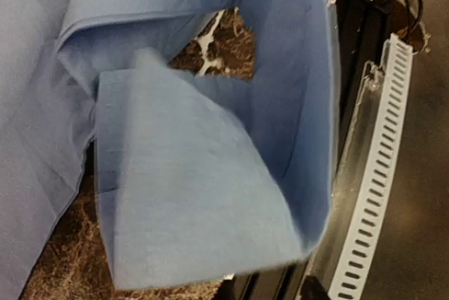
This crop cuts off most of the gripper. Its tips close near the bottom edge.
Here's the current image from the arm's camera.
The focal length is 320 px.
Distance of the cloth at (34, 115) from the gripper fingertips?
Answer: 24 centimetres.
